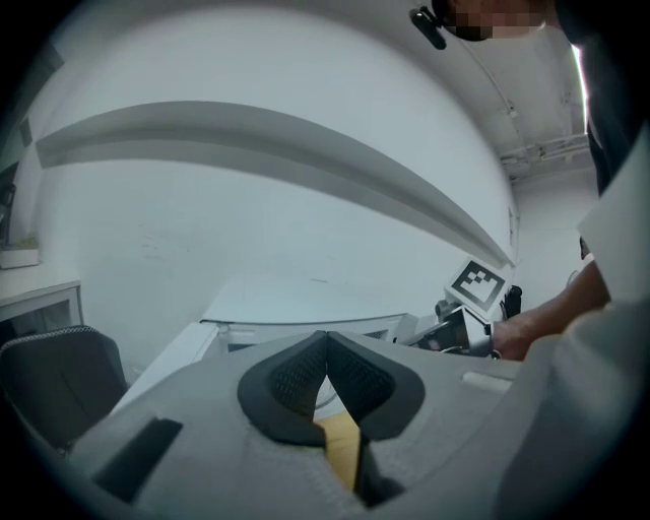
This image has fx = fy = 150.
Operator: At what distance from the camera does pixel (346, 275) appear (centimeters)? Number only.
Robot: 63.0
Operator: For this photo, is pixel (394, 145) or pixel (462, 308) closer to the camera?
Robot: pixel (462, 308)
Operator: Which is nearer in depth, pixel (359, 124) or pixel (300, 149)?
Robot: pixel (359, 124)
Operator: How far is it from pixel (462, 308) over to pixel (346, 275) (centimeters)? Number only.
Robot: 51.2
